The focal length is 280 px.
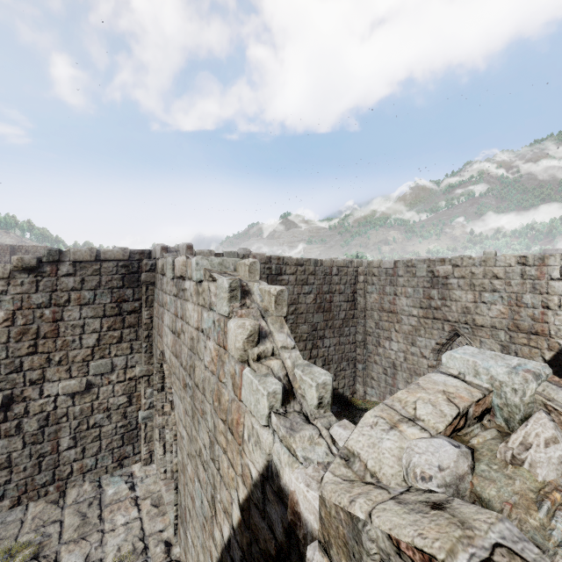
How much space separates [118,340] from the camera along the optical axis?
8.52 metres

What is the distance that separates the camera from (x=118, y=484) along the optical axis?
8211 mm

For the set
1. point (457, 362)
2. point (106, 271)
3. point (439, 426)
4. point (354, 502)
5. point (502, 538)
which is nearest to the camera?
point (502, 538)

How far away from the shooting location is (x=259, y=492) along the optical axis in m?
2.65

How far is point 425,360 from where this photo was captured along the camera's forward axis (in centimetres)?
1136

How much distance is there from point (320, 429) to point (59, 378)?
340 inches

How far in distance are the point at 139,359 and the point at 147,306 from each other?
1772 millimetres

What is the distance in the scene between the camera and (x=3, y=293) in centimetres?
717

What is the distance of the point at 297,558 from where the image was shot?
212cm

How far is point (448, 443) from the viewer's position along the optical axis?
118 centimetres

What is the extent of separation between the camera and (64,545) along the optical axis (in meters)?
6.47

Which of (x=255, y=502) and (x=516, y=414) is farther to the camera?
(x=255, y=502)

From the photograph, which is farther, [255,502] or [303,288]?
[303,288]

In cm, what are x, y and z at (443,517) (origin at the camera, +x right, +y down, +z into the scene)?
(53, 77, 91)

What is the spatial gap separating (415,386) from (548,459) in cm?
56

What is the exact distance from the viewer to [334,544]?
1195 millimetres

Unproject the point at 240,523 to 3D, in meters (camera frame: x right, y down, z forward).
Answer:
(-0.45, 2.69, 3.12)

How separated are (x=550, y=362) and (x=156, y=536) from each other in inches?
450

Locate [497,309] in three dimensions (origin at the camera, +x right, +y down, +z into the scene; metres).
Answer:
(7.02, 0.93, 9.12)

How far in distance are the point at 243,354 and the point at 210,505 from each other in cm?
291

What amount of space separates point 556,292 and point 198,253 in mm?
10768

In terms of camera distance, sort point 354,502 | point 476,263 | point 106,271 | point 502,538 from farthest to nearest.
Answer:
point 476,263, point 106,271, point 354,502, point 502,538

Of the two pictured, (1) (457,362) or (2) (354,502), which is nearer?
(2) (354,502)
